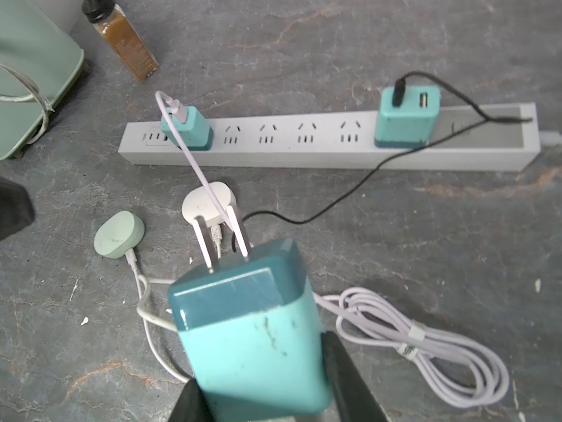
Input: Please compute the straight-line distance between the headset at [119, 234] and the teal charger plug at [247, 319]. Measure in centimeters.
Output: 29.5 centimeters.
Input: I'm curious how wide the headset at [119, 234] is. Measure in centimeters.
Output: 6.2 centimeters.
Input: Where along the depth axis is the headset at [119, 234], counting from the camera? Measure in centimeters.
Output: 33.4 centimeters.
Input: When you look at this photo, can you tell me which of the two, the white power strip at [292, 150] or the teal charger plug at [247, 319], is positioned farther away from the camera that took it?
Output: The white power strip.
